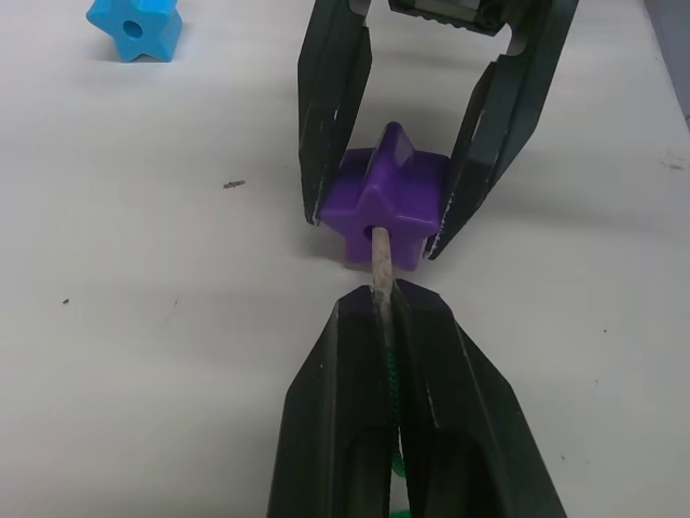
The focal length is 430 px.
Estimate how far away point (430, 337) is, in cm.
7.1
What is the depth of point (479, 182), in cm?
10.6
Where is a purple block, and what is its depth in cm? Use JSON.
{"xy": [389, 183], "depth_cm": 11.3}
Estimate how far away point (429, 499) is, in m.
0.062
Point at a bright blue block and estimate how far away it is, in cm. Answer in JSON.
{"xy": [145, 27], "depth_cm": 18.3}
